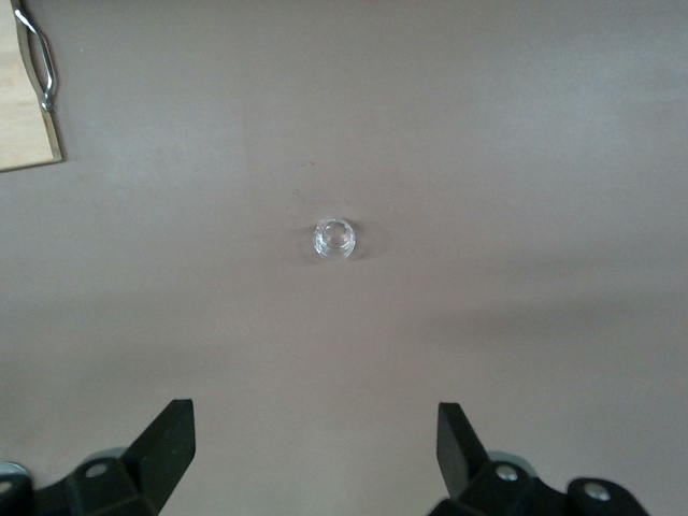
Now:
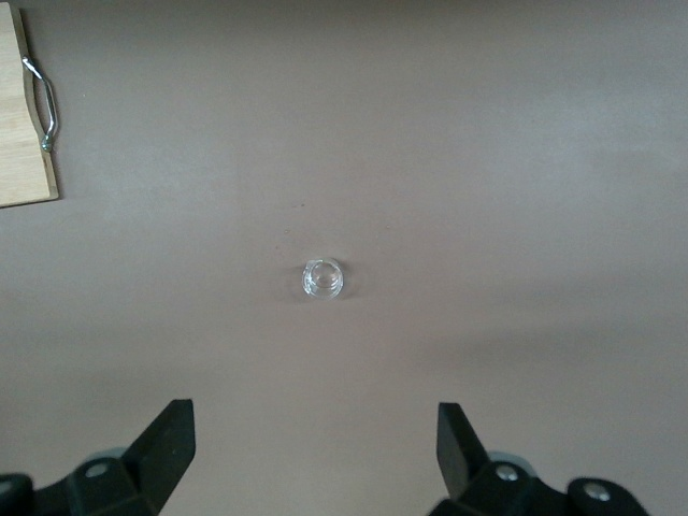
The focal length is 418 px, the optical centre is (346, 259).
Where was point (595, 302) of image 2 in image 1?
[615, 261]
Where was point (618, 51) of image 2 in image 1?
out of view
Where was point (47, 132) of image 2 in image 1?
[46, 91]
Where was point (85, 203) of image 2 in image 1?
[89, 165]
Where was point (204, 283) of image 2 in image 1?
[214, 245]
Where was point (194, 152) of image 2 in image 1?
[198, 109]
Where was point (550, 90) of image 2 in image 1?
[575, 34]
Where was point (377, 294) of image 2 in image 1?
[390, 254]
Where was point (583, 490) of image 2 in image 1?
on the gripper
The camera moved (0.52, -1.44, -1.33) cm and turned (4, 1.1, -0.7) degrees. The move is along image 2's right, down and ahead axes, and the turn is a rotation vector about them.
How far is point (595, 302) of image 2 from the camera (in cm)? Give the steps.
In image 1: (615, 261)
Lens distortion: small
Corrected for the turn = (615, 261) rotated by (-4, -1.1, 0.7) degrees = (604, 293)
Shift in x = 604 - 595 = 9 px, too small to triangulate
Estimated depth ≈ 55.2 cm
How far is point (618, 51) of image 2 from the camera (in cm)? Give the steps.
In image 1: out of view, so can't triangulate
Estimated depth ≈ 51.8 cm
